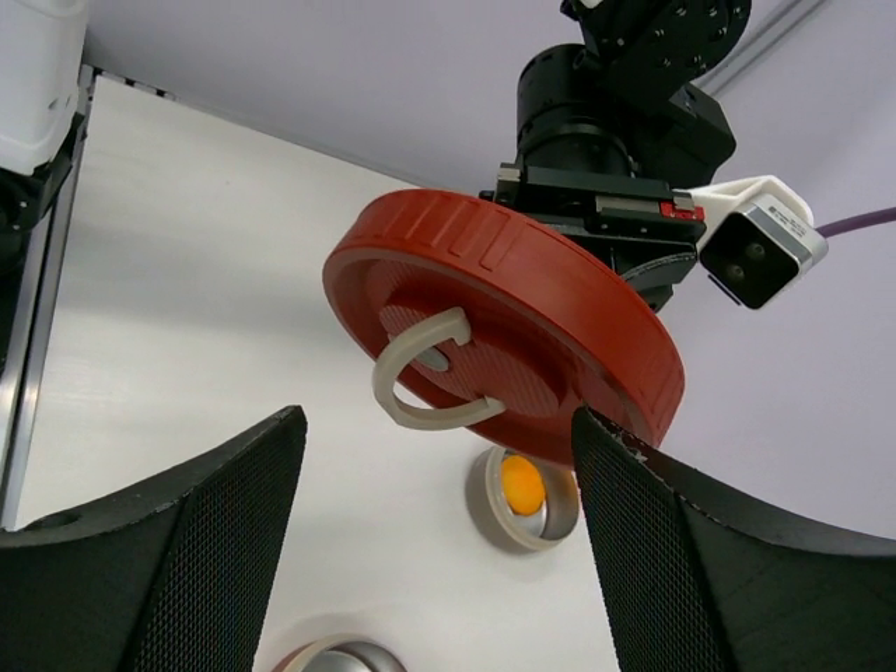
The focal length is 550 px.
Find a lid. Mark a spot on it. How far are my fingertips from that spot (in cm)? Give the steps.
Where the fingertips would meet: pixel (434, 415), depth ≈ 14.9 cm
Lid: pixel (564, 336), depth ≈ 12.3 cm
Forward = object depth - fingertip depth = 12.3 - 14.9 = -2.6 cm
Right of the fingertips ≈ 3.0 cm
Down from the fingertips ≈ -2.1 cm
Total distance = √(forward² + right² + down²) = √((-2.6)² + 3.0² + (-2.1)²) = 4.5 cm
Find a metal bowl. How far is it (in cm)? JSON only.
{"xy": [514, 532], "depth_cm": 51.7}
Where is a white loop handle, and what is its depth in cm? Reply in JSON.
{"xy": [445, 325], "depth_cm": 15.3}
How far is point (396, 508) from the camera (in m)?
0.51
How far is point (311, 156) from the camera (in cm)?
66.2
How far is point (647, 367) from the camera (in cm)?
13.0
